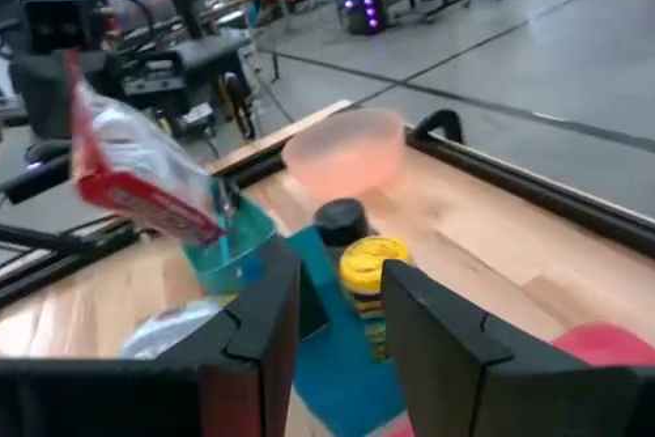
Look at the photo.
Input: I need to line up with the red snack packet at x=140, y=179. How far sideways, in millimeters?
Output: About 104 mm left.
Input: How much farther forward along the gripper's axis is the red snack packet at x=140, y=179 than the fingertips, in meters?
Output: Roughly 0.136 m ahead of the tips.
